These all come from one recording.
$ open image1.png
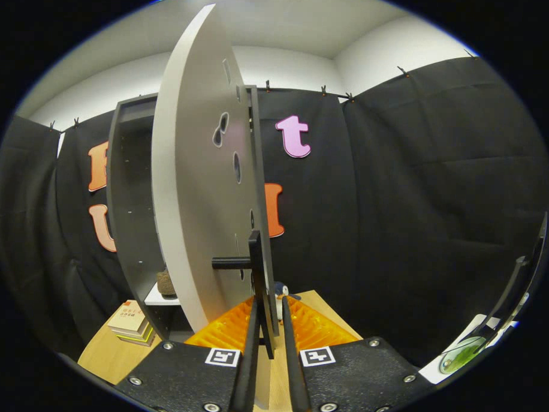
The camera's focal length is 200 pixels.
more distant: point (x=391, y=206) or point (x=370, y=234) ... Point (x=370, y=234).
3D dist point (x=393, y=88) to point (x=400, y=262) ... 105 centimeters.
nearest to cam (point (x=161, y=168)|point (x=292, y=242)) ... Point (x=161, y=168).
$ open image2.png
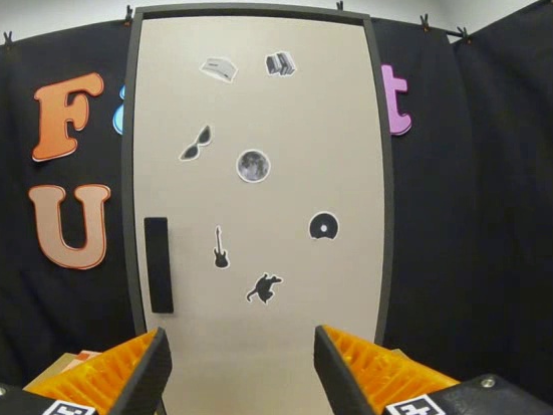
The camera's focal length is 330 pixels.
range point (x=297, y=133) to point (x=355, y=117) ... 8 centimeters.
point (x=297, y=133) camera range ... 39 centimeters.
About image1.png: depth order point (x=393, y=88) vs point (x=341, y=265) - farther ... Point (x=341, y=265).
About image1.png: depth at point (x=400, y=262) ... 83 centimeters.
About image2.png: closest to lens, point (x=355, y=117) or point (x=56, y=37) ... Point (x=355, y=117).
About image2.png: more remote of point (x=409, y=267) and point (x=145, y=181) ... Point (x=409, y=267).
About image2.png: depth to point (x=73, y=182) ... 87 centimeters.
